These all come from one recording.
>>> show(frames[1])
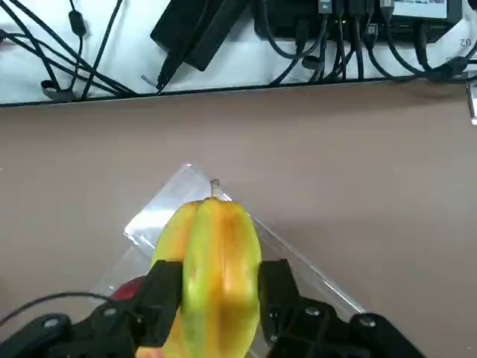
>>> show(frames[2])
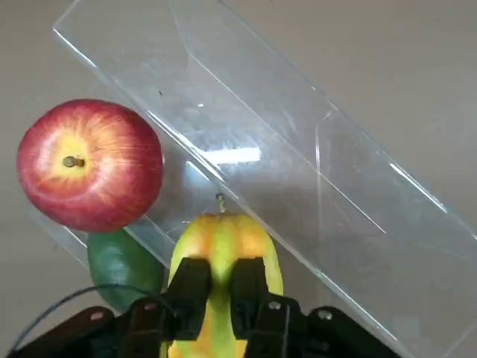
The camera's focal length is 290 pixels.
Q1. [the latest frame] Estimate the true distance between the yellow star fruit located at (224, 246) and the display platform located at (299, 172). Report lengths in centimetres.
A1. The display platform located at (299, 172) lies at a distance from the yellow star fruit located at (224, 246) of about 18.4cm.

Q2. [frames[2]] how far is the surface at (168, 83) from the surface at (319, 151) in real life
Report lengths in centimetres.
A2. The distance from the surface at (319, 151) to the surface at (168, 83) is 17.5cm.

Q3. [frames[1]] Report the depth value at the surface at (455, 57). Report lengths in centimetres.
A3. Looking through the camera, the surface at (455, 57) is about 37.7cm away.

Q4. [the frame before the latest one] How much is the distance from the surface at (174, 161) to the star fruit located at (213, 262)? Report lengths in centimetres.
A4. The distance separating the surface at (174, 161) and the star fruit located at (213, 262) is roughly 25.8cm.

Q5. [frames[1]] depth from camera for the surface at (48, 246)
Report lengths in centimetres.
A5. The estimated depth of the surface at (48, 246) from the camera is 35.6cm.

